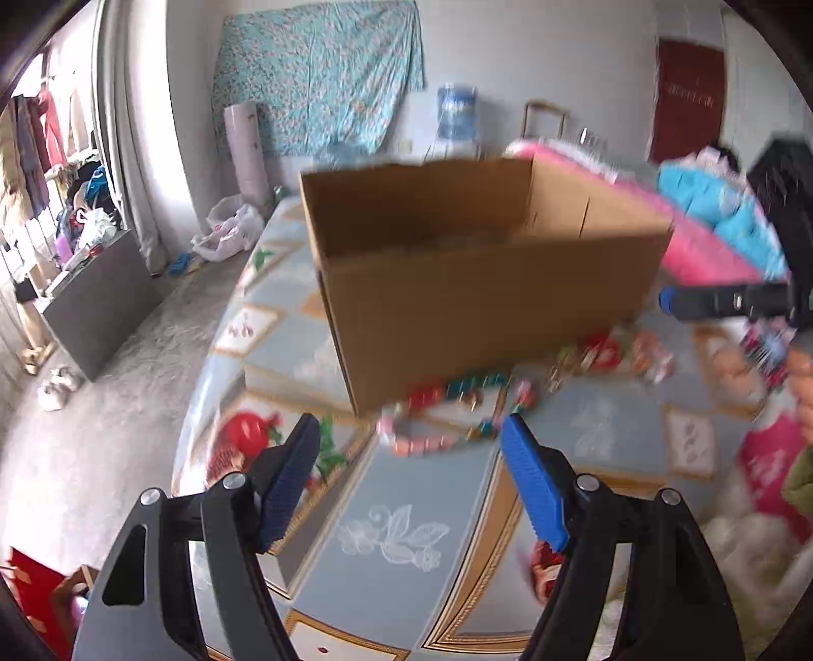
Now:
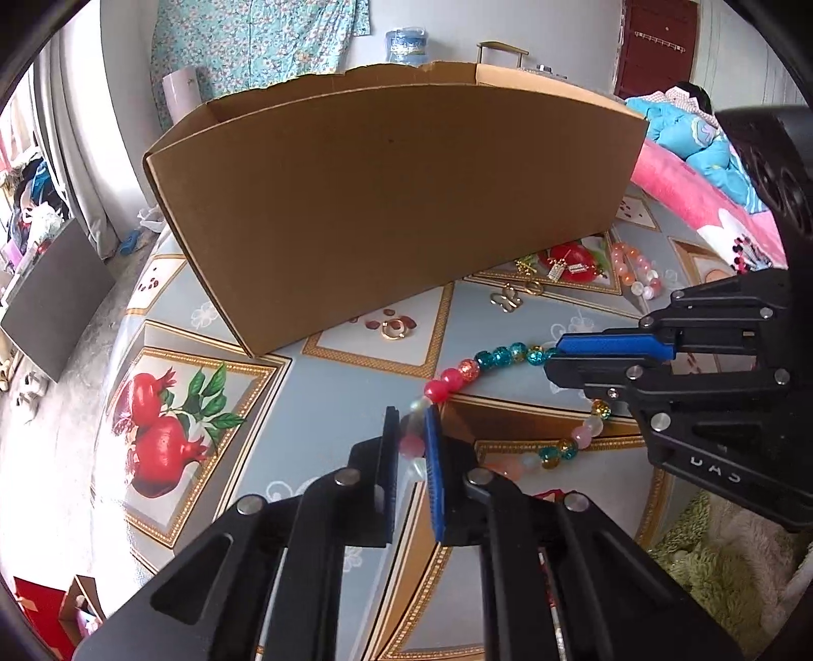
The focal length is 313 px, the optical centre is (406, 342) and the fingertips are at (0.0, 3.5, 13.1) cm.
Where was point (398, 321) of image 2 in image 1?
[471, 393]
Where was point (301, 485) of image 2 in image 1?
[397, 509]
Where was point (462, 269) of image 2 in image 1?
[518, 352]
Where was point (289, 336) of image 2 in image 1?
[388, 400]
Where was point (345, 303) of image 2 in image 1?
[434, 378]
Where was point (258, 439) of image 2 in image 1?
[363, 475]
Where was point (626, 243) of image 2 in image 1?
[647, 331]
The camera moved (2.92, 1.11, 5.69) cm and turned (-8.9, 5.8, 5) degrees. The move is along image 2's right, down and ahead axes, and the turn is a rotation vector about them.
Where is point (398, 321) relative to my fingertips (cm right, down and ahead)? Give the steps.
In image 1: (471, 393)
Lens distortion: small
With the camera's turn undone = (471, 393) rotated by (8.9, -5.8, -5) degrees = (440, 339)
Disparity in x = 440 - 398 = 42 px
Pixels from centre = 440 - 406 = 34 px
Depth = (focal length * move right - pixels from centre * move ahead) / disparity = (313 * 2.92 - 34 * 5.69) / 42 = (913.96 - 193.46) / 42 = 720.5 / 42 = 17.2 cm
Right of the camera = (x - centre x) * depth / focal length = (398 - 406) * 17.2 / 313 = -0.4 cm
Down from the camera = (y - centre y) * depth / focal length = (321 - 342) * 17.2 / 313 = -1.2 cm
From the fingertips = (right, down, depth) - fingertips = (-0.4, -1.2, 17.2) - (0.0, 3.5, 13.1) = (-0.4, -4.7, 4.1) cm
Would the fingertips close on that exact spot? no
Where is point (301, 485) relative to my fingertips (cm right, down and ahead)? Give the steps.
In image 1: (397, 509)
Lens distortion: too large to triangulate
Estimated depth: about 11.5 cm
Right of the camera: about -4.4 cm
Down from the camera: about 5.9 cm
From the fingertips = (right, down, depth) - fingertips = (-4.4, 5.9, 11.5) - (0.0, 3.5, 13.1) = (-4.4, 2.4, -1.6) cm
Would the fingertips close on that exact spot? no
